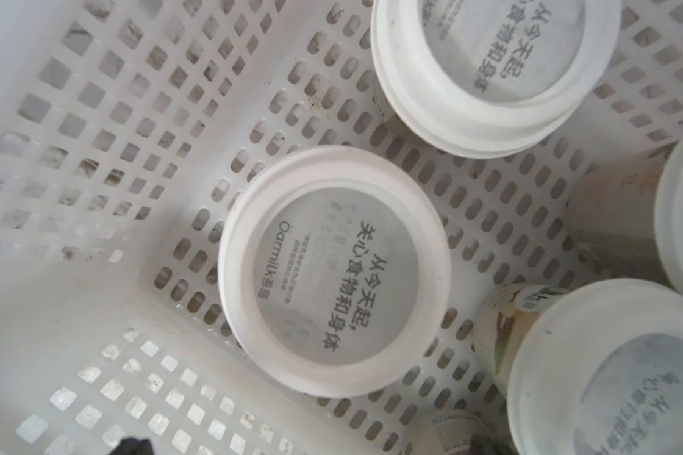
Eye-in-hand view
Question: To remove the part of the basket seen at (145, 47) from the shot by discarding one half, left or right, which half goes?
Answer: left

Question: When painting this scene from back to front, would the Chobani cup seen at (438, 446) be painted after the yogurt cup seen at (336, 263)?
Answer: no

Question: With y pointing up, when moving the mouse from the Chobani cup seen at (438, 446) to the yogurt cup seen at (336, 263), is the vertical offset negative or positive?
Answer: positive

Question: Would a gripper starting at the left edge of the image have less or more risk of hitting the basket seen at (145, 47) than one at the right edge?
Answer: more

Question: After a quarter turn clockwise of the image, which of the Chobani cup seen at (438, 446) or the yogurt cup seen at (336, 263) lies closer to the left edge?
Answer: the Chobani cup

